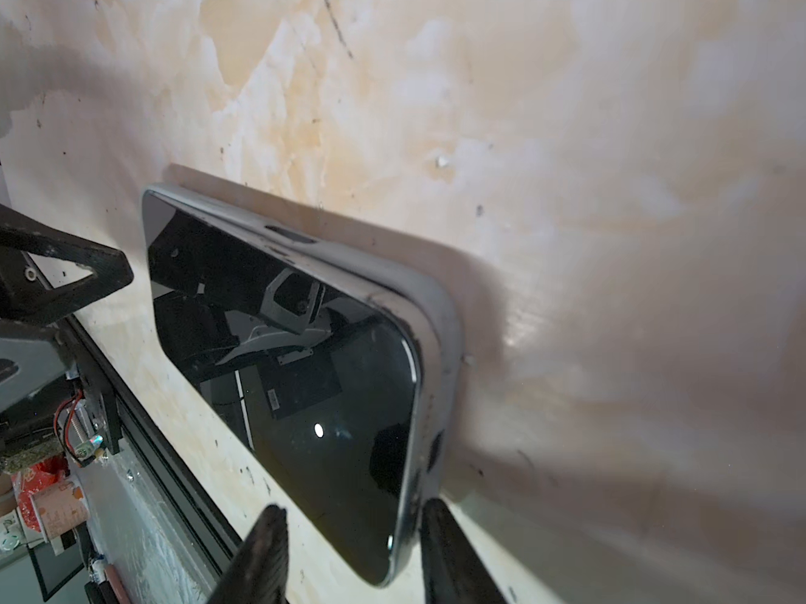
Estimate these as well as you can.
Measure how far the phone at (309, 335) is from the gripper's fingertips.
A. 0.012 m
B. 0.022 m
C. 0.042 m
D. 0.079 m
C
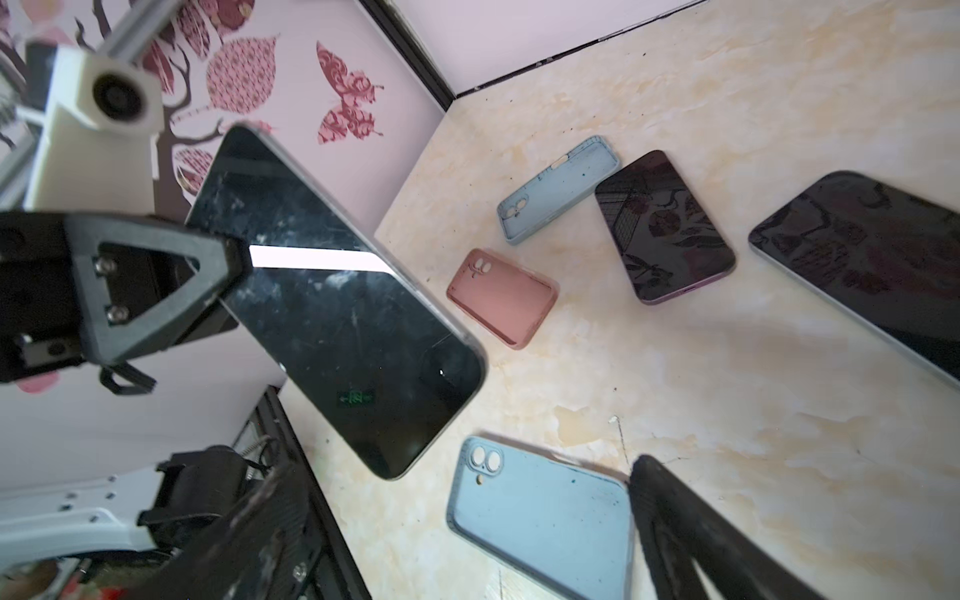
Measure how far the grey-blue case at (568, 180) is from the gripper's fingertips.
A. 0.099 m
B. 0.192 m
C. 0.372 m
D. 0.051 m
C
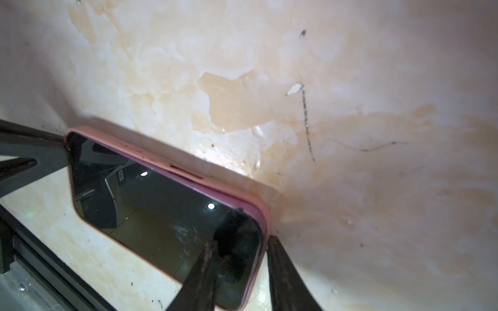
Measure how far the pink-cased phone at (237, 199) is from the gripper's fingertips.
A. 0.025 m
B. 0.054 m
A
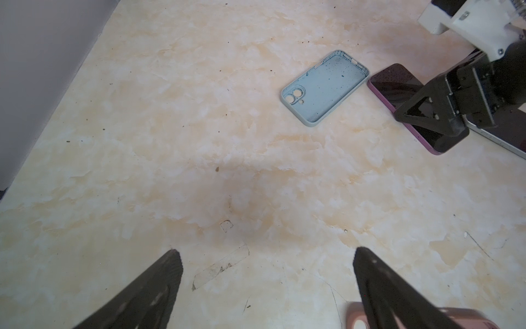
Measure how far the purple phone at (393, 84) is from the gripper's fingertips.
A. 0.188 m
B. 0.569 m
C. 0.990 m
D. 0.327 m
D
